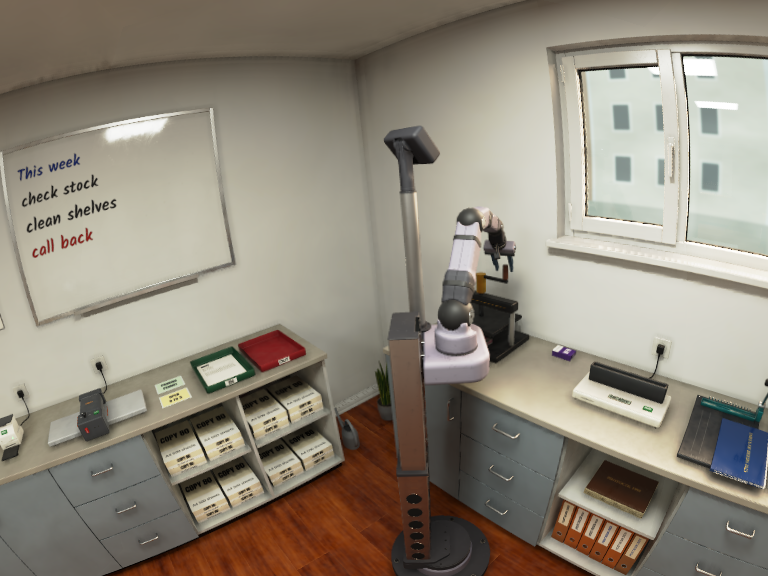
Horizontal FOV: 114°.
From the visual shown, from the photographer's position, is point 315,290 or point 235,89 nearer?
point 235,89

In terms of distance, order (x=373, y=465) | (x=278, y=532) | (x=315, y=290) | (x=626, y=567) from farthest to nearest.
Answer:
(x=315, y=290), (x=373, y=465), (x=278, y=532), (x=626, y=567)

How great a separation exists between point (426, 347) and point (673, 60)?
57.68 inches

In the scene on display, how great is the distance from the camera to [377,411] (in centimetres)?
279.3

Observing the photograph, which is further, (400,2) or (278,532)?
(278,532)

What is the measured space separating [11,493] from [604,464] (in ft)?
8.633

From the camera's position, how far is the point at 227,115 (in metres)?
1.874

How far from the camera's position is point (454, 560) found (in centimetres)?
140.5

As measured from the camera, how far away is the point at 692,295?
1.180 meters

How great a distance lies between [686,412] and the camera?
1097 mm

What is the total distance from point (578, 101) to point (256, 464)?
241.1 centimetres

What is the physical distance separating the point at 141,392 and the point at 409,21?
2.275 m

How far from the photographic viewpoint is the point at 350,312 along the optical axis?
2.704 m

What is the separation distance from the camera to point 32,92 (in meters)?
1.149

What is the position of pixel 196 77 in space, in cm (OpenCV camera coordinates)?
(-101.4, -113.9, 170.3)

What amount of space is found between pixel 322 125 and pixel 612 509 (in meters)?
2.552

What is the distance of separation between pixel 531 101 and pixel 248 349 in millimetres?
1909

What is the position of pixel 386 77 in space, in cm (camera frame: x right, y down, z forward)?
(1.5, -129.2, 213.0)

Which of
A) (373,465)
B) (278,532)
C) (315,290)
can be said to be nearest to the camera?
(278,532)

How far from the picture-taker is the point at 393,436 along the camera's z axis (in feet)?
8.211

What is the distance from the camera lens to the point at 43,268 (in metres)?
1.384

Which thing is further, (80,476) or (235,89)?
(235,89)

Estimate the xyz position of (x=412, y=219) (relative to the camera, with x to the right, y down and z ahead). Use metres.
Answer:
(0.088, -0.211, 1.173)
